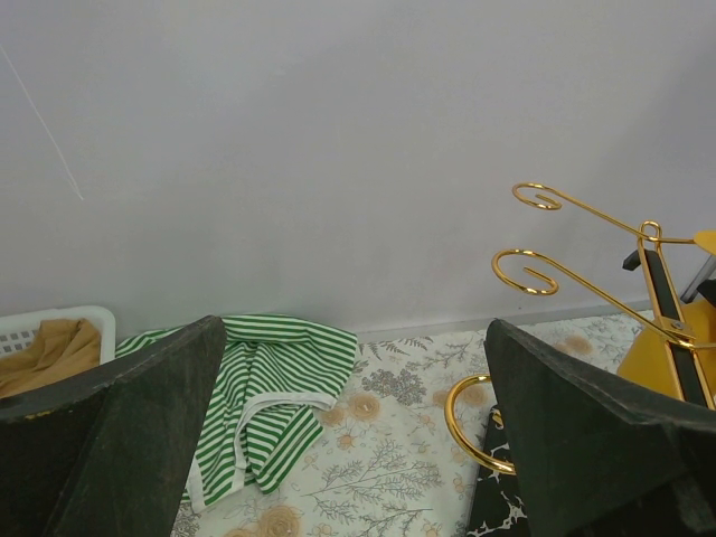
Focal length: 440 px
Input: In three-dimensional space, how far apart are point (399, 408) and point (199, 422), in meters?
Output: Around 0.449 m
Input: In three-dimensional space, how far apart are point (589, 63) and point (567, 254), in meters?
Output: Around 0.286 m
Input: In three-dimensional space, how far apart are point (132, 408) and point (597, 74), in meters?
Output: Around 0.581 m
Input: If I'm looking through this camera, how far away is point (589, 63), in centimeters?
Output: Around 48.7 cm
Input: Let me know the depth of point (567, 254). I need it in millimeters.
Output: Around 672 mm
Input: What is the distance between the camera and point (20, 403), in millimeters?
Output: Around 76 mm
